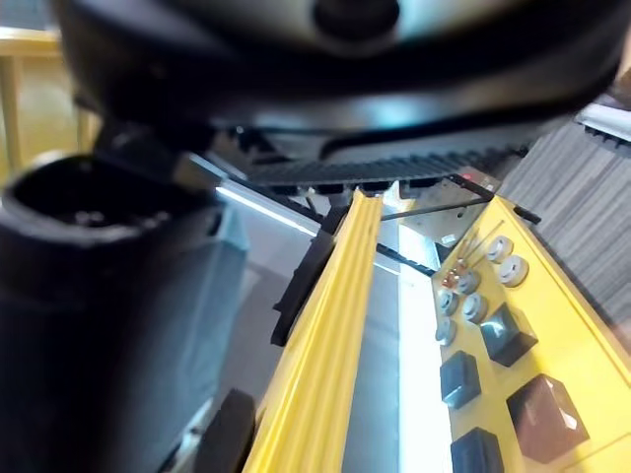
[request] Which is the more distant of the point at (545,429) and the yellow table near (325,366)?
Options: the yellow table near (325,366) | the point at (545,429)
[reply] the point at (545,429)
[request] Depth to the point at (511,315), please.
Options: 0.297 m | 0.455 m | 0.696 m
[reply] 0.696 m
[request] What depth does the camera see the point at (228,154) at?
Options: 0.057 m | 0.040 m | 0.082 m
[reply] 0.057 m
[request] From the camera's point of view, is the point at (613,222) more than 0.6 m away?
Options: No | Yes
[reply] Yes
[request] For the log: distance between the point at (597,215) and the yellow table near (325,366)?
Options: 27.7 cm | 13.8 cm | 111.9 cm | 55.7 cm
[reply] 111.9 cm
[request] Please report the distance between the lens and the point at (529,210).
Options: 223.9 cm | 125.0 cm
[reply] 125.0 cm
